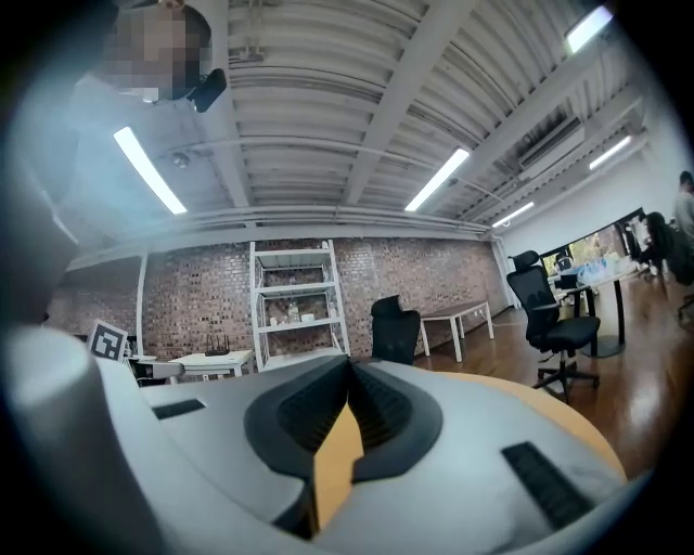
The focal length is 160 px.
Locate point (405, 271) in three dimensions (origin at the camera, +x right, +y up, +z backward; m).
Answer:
(1.053, 0.075, -2.944)

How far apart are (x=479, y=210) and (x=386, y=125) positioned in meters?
3.343

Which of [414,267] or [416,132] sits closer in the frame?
[416,132]

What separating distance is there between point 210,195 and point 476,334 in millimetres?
5305

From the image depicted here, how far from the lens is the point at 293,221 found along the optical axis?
2536mm

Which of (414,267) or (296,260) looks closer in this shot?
(296,260)

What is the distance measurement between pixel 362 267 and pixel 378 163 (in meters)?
1.594

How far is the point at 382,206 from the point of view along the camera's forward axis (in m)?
2.995

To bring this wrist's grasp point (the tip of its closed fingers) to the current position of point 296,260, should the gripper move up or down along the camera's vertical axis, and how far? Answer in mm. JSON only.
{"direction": "up", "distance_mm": 249}

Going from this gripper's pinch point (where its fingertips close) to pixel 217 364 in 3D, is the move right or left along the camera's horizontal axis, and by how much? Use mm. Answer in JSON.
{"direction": "left", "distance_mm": 1131}

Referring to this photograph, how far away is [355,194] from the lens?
2.180m

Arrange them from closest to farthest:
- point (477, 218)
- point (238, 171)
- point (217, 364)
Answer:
point (217, 364) < point (238, 171) < point (477, 218)

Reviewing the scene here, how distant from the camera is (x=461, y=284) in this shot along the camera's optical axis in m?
3.335

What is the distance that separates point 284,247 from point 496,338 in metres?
3.914

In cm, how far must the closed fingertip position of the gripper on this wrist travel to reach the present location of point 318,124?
205.7

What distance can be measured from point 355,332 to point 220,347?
6.279ft

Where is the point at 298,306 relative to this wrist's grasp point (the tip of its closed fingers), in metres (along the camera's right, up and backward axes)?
(-0.690, -0.382, -2.152)

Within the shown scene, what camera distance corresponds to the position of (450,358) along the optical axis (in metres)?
2.150

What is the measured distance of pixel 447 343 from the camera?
9.214 feet

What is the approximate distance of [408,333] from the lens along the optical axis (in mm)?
994

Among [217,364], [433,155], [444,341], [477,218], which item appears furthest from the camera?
[477,218]

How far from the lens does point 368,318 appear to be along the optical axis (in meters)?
2.489

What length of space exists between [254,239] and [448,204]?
12.715ft

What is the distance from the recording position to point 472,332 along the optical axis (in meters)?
2.979

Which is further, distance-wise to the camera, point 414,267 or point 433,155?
point 414,267

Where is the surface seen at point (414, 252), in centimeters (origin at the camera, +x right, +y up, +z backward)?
(134.0, 47.4, -314.9)

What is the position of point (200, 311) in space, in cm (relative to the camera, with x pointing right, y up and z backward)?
(-208.6, -51.0, -183.6)
